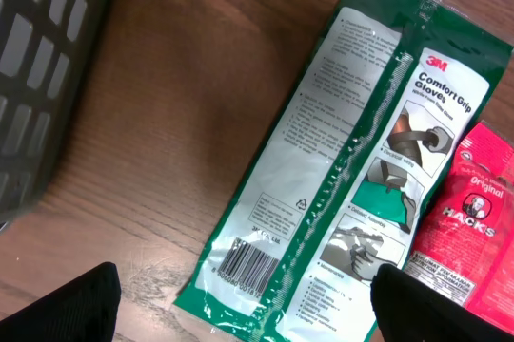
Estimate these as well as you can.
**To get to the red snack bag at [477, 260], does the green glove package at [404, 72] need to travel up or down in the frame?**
down

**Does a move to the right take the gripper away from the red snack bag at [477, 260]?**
No.

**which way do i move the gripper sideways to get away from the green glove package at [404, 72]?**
left

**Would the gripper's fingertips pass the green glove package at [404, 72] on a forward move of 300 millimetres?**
Yes.

